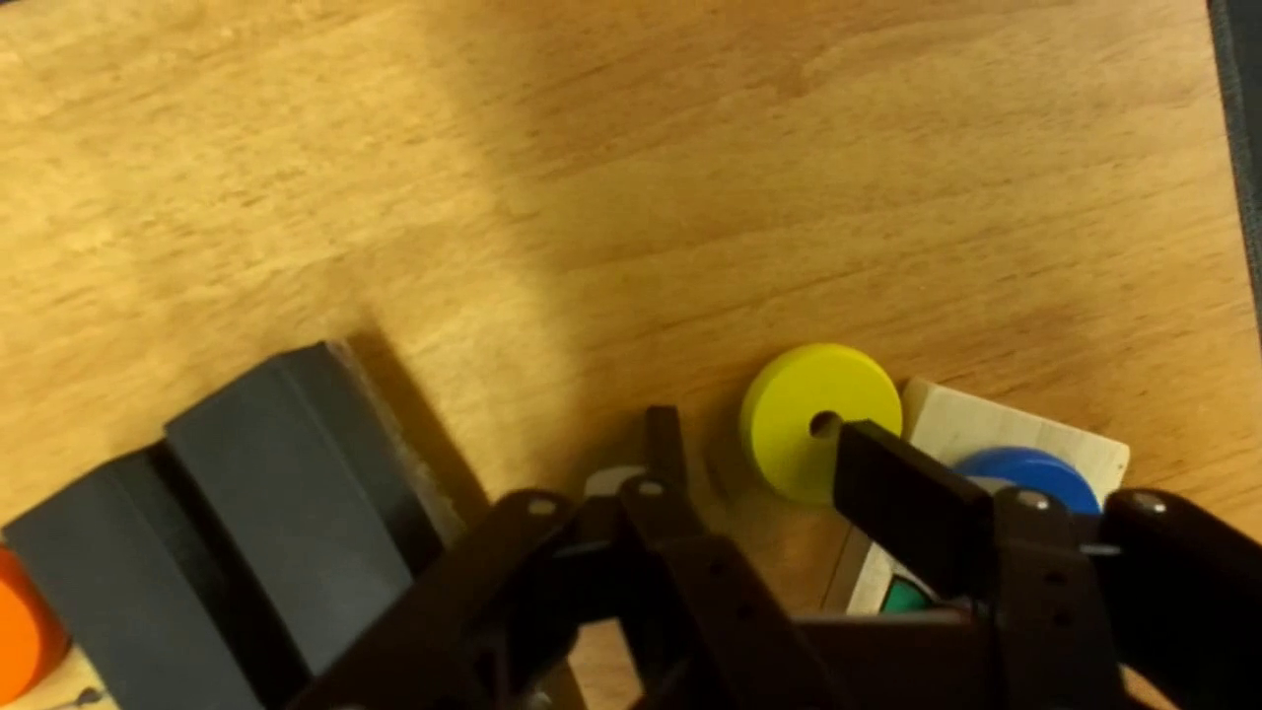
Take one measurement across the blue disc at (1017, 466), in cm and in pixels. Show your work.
True size ≈ 2.6 cm
Edge pixels: (975, 452), (1095, 494)
Size in the image = √((1095 - 975)² + (494 - 452)²) = 127 px
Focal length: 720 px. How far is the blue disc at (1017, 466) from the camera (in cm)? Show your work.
Depth = focal length × true size / size in the image = 720 × 2.6 / 127 = 14.7 cm
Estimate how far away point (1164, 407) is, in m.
0.184
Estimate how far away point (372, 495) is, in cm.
13.2
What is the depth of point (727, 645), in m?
0.081
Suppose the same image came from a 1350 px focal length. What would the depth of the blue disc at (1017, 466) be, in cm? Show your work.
Depth = focal length × true size / size in the image = 1350 × 2.6 / 127 = 27.6 cm
